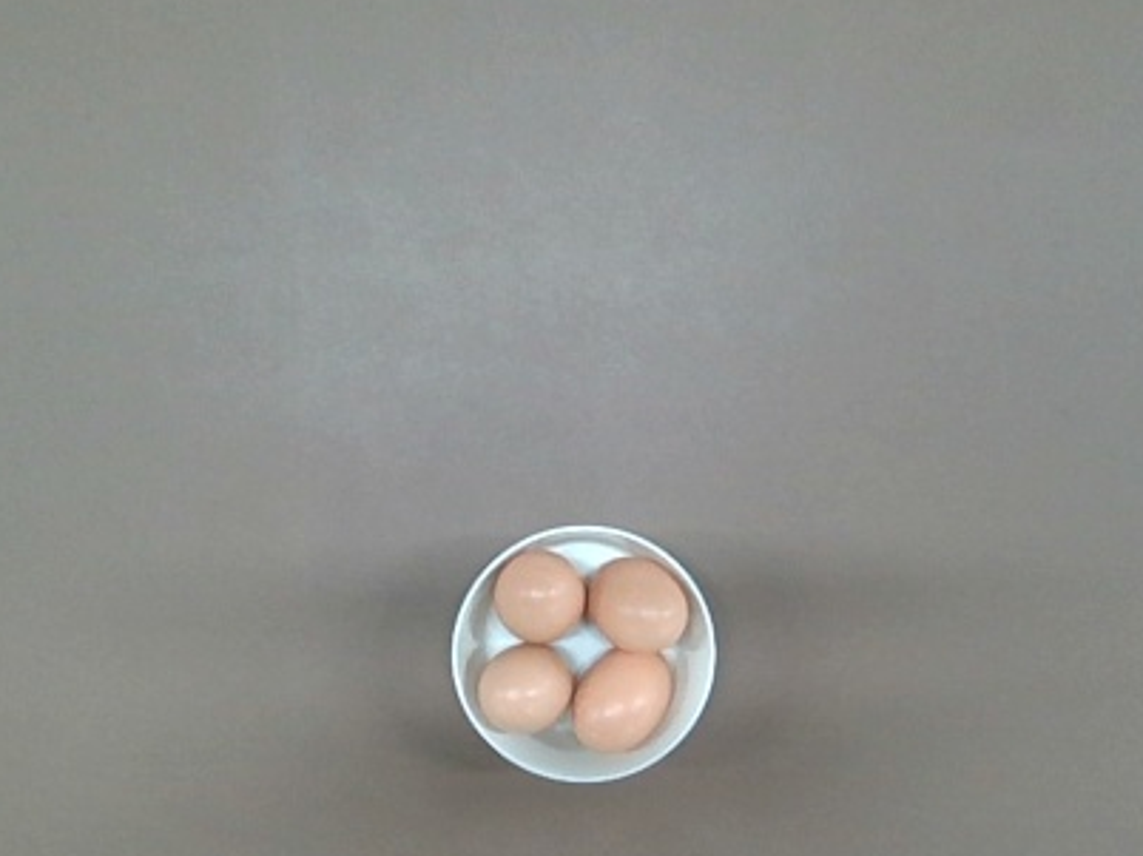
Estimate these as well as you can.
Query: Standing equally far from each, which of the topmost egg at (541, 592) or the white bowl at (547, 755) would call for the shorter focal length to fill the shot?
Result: the white bowl
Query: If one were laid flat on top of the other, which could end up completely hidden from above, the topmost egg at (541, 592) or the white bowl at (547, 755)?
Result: the topmost egg
